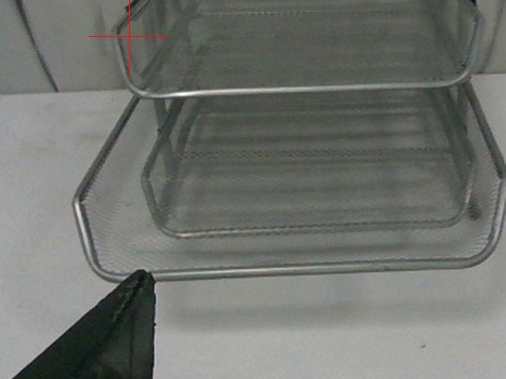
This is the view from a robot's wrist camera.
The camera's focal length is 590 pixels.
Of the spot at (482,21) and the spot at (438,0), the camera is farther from the spot at (438,0).
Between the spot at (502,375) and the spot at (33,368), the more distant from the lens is the spot at (502,375).
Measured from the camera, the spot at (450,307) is 44.1 cm away.
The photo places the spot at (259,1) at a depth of 72.2 cm.
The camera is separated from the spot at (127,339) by 9.1 cm.
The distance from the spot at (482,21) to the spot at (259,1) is 38.1 cm.
